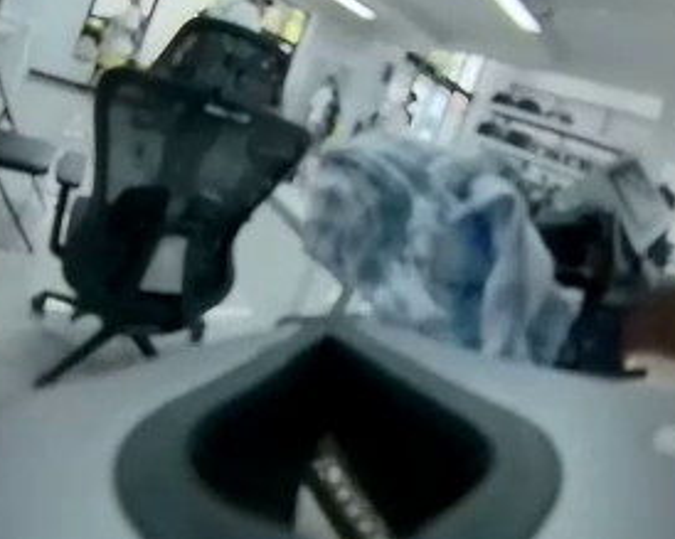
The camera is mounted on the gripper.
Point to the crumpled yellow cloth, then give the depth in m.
No crumpled yellow cloth in this image.
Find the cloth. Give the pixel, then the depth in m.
(429, 230), 0.17 m
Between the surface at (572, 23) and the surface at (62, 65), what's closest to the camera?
The surface at (572, 23).
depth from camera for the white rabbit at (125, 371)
Not in the image.
